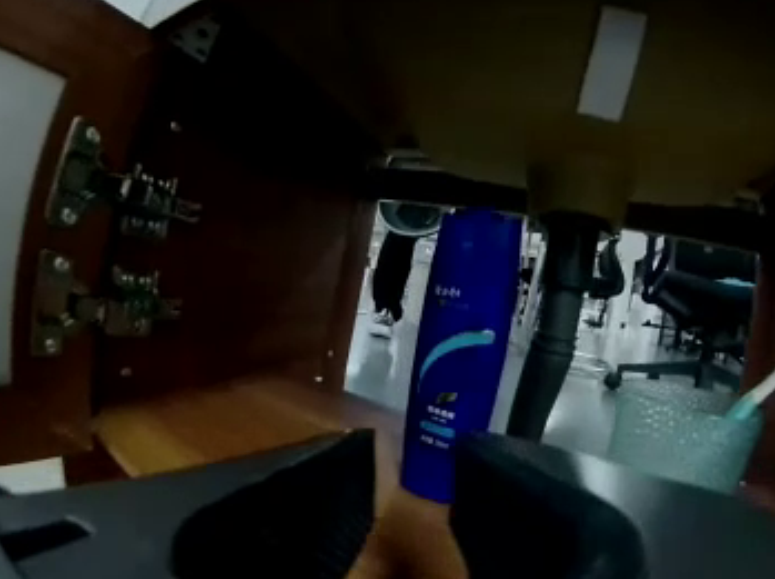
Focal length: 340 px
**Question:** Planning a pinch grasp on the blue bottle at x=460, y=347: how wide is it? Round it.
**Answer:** about 2 inches

